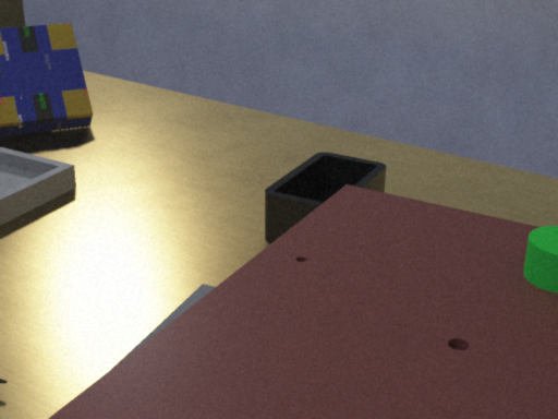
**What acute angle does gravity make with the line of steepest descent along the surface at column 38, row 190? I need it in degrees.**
0

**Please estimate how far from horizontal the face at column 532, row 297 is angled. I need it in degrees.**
0

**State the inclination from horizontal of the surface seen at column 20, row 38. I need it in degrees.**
46

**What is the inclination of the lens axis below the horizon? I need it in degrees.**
24

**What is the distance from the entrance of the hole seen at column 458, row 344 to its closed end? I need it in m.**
0.004

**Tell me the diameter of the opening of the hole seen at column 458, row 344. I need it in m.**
0.007

